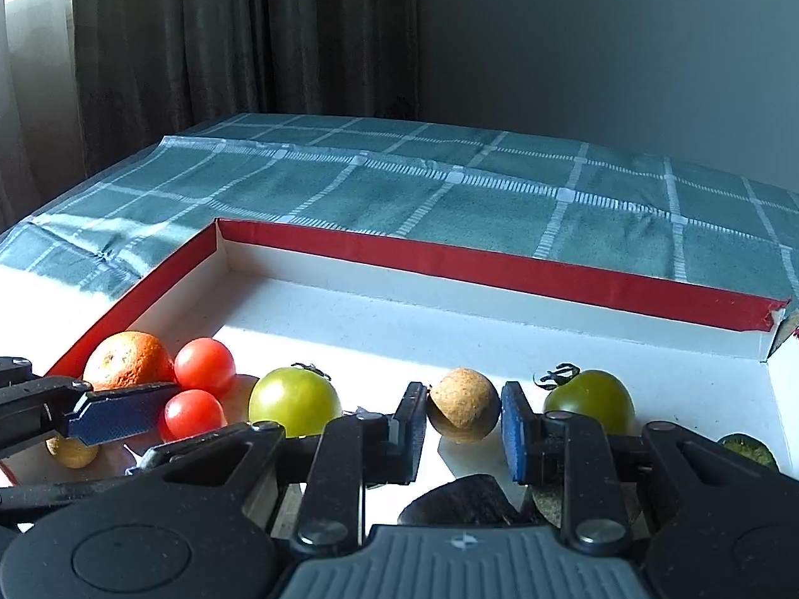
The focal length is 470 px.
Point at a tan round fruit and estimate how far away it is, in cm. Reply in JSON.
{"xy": [464, 402], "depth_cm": 13.4}
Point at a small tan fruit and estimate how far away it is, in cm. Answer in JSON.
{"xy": [72, 452], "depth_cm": 13.0}
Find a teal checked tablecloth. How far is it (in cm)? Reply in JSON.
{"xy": [531, 189], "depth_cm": 36.1}
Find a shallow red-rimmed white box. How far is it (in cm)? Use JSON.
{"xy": [500, 276], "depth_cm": 22.3}
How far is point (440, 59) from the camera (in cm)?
113.9
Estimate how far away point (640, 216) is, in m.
0.335
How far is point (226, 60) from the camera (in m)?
0.708
